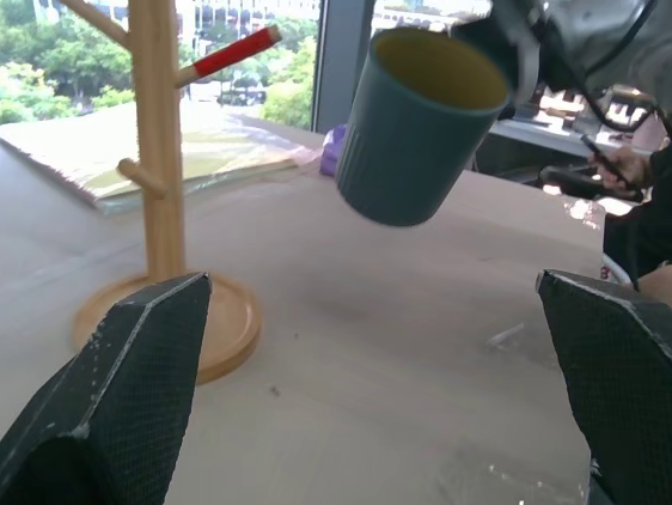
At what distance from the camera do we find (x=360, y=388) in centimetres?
29.5

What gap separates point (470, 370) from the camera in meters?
0.323

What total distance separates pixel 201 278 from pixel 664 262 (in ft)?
3.146

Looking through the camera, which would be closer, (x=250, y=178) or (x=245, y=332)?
(x=245, y=332)

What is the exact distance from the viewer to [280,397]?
0.280 m

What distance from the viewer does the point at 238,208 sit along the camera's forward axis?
0.529 m

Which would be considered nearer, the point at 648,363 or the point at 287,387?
the point at 648,363

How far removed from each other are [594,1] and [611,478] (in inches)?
14.60

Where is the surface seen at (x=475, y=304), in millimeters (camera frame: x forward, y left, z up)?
(398, -117, -44)

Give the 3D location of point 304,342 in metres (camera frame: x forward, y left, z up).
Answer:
(0.329, 0.022, -0.063)

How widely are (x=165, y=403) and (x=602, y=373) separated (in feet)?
0.238

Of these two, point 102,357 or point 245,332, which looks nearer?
point 102,357

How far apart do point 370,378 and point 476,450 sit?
7.6cm

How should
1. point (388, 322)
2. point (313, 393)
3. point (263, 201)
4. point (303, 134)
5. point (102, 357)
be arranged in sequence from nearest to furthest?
point (102, 357) < point (313, 393) < point (388, 322) < point (263, 201) < point (303, 134)

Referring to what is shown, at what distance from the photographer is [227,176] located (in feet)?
1.999

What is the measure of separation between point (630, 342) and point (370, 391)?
23.6 cm

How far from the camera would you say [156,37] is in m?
0.240

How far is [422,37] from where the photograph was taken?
1.022ft

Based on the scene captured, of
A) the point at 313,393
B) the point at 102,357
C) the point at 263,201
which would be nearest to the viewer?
the point at 102,357

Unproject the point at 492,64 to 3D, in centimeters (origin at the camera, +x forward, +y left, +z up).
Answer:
(30.0, -9.9, 11.9)

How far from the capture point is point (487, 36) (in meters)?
0.326

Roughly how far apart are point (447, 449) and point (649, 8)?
32.6 centimetres

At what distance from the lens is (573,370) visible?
9.1cm
